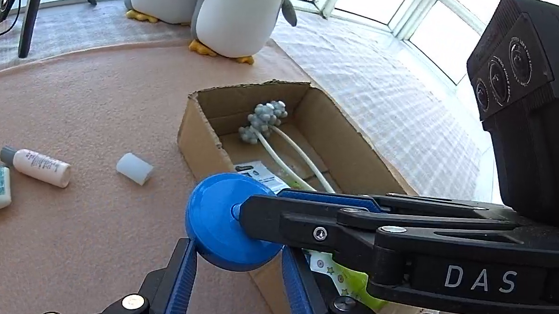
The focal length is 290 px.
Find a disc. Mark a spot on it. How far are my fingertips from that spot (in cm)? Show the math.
Where the fingertips would meet: at (239, 246), depth ≈ 13.1 cm
Disc: at (220, 239), depth ≈ 12.3 cm
Ahead = object depth - fingertip depth = 12.3 - 13.1 = -0.8 cm
Right of the fingertips ≈ -0.8 cm
Down from the fingertips ≈ -0.5 cm
Straight-line distance = √(ahead² + right² + down²) = √((-0.8)² + (-0.8)² + (-0.5)²) = 1.2 cm
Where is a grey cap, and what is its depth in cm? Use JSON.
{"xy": [6, 154], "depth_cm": 19.0}
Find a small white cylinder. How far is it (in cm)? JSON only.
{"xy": [131, 165], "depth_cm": 23.9}
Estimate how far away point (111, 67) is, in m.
0.32
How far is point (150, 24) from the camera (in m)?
0.42
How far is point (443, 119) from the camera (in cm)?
73.0
